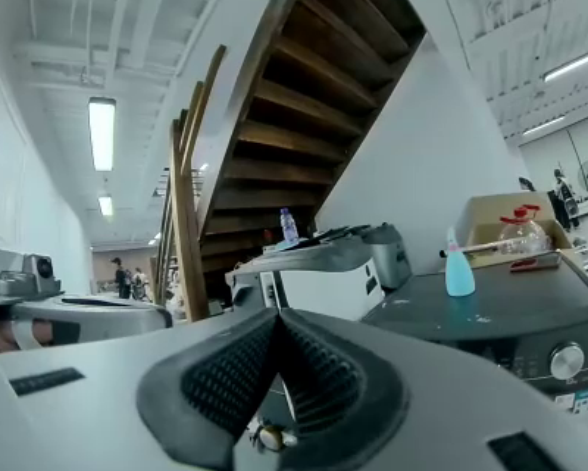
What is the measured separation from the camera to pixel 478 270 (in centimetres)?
72.7

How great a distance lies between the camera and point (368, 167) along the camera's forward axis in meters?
1.951

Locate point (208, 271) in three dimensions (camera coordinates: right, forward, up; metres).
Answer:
(-0.797, 2.003, -0.351)

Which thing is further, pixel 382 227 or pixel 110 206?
pixel 110 206

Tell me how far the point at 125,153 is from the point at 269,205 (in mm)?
2092

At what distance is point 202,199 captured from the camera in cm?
158.3

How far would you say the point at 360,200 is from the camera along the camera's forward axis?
205.9 centimetres

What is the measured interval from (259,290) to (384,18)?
1888 millimetres

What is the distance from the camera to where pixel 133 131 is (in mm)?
1924

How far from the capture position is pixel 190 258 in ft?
5.395

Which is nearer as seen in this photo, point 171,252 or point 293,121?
point 293,121

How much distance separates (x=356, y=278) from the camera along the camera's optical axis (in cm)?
90.8

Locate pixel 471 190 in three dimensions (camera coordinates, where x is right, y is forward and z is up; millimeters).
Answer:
(1386, 1452, 301)

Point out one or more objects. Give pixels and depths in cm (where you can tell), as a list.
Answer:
- round dial [569,362]
- wooden staircase [315,74]: 117.9 cm

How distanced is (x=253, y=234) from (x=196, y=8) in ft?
6.572

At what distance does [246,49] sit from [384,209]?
1701mm

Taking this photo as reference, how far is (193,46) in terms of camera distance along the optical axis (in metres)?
0.999

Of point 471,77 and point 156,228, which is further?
point 156,228
